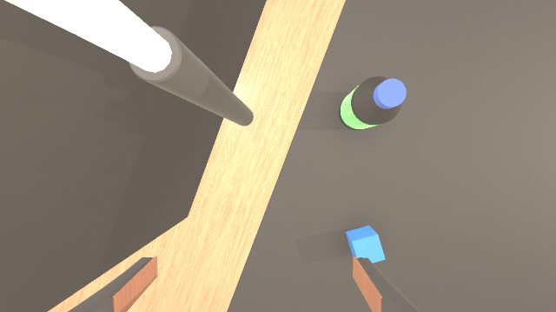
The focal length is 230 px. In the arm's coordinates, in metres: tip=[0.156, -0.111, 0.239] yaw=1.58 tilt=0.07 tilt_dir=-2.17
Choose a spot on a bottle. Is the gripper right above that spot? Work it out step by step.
Bottle: at (372, 103)
Spot straight below the gripper: (279, 182)
Error right in the image ≈ 0.111 m
Error up in the image ≈ 0.109 m
Image right, in the arm's axes = (cos(yaw), sin(yaw)) = (cos(1.58), sin(1.58)) = (-0.009, 1.000)
Image up, in the arm's axes = (-sin(yaw), cos(yaw)) = (-1.000, -0.009)
Move = error right * image right + error up * image up = 0.111 * (-0.009, 1.000) + 0.109 * (-1.000, -0.009) = (-0.110, 0.110) m
New position = tip + move = (0.156, -0.111) + (-0.110, 0.110) = (0.046, -0.001) m
Distance to move = sqrt((-0.110)^2 + 0.110^2) = 0.156 m
Lined up (within 0.02 m)? 0.156 >= 0.02, so no
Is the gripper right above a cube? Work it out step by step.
Cube: at (365, 243)
Spot straight below the gripper: (279, 182)
Error right in the image ≈ 0.129 m
Error up in the image ≈ -0.084 m
Image right, in the arm's axes = (cos(yaw), sin(yaw)) = (cos(1.58), sin(1.58)) = (-0.009, 1.000)
Image up, in the arm's axes = (-sin(yaw), cos(yaw)) = (-1.000, -0.009)
Move = error right * image right + error up * image up = 0.129 * (-0.009, 1.000) + (-0.084) * (-1.000, -0.009) = (0.083, 0.130) m
New position = tip + move = (0.156, -0.111) + (0.083, 0.130) = (0.239, 0.019) m
Distance to move = sqrt(0.083^2 + 0.130^2) = 0.154 m
Lined up (within 0.02 m)? 0.154 >= 0.02, so no
